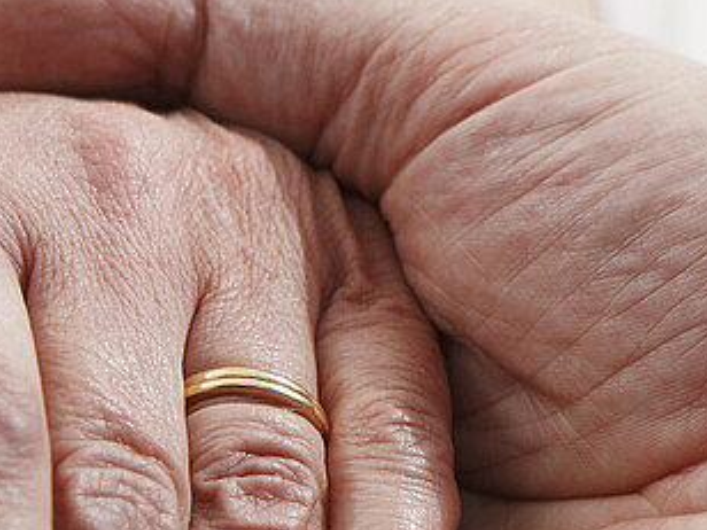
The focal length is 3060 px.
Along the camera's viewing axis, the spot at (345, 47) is 0.442 m out.
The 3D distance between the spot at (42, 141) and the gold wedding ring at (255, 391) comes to 0.047 m.
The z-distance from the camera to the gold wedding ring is 0.408 m.
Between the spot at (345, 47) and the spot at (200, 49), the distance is 0.023 m.
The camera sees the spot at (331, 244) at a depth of 0.445 m.
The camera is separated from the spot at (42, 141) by 0.421 m.
